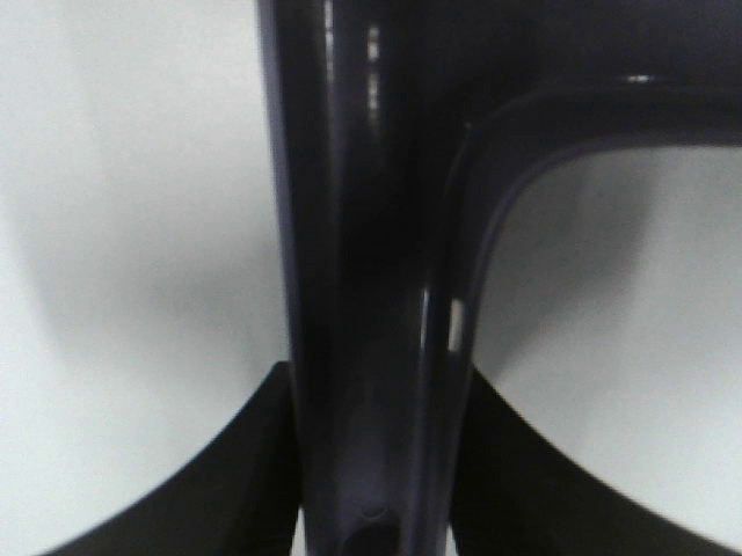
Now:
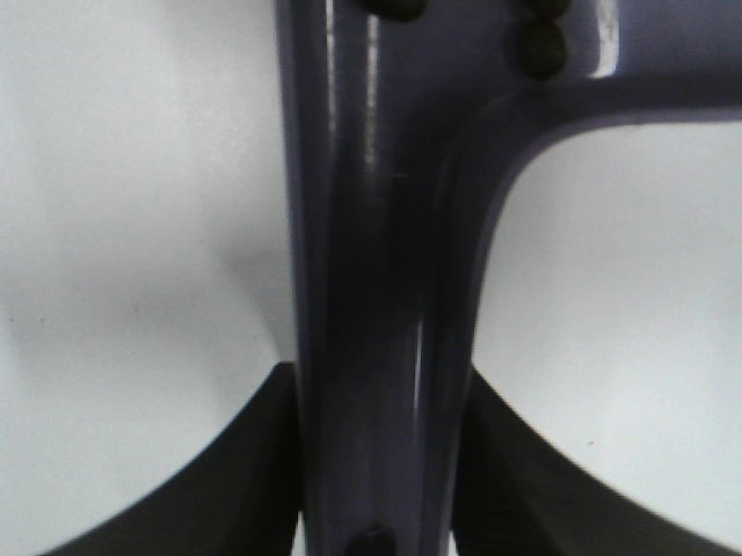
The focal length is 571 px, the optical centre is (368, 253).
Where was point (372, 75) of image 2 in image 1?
moved
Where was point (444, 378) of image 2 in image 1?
on the gripper
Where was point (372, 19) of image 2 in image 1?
moved
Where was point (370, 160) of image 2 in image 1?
moved
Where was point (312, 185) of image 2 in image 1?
moved
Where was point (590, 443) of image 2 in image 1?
out of view
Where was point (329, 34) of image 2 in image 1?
moved
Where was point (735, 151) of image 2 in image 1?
out of view
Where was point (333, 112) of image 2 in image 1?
moved
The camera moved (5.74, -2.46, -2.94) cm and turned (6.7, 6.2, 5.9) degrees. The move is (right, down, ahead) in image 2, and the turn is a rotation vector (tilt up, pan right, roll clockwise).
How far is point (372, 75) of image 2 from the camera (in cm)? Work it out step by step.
Match in image 1: it moved, so can't triangulate
Depth ≈ 9.2 cm
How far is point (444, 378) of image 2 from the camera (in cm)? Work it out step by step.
Match in image 1: it moves with the camera, so can't triangulate
Depth ≈ 11.2 cm
